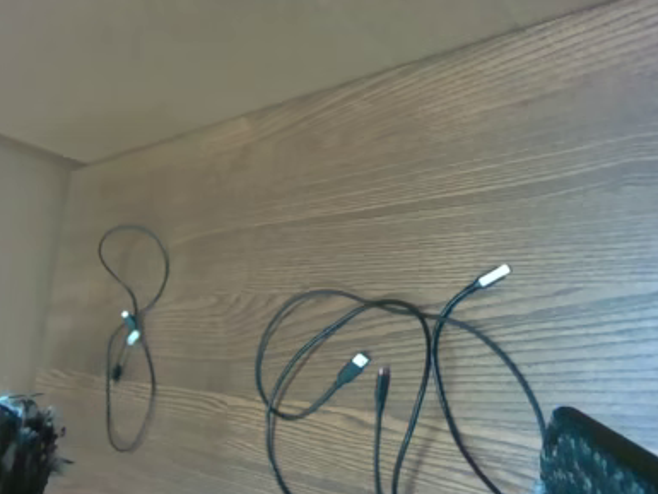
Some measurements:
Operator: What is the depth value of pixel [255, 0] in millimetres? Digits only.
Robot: 529
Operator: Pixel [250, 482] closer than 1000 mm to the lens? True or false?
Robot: true
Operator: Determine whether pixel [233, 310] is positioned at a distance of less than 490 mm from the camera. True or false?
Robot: false
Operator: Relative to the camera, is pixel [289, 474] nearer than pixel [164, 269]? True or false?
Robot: true
